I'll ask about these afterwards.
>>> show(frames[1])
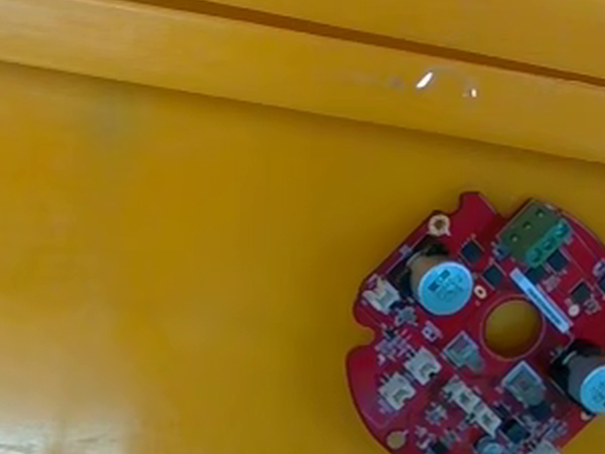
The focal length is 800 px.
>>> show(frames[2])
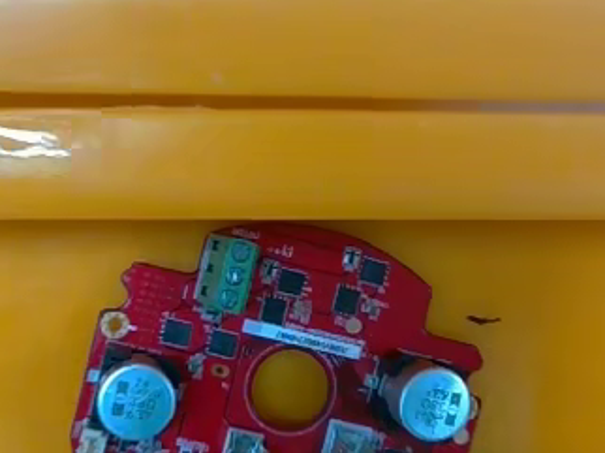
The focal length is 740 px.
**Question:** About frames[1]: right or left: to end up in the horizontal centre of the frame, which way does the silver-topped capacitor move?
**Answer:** Left

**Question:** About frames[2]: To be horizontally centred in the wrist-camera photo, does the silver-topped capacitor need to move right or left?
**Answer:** Right

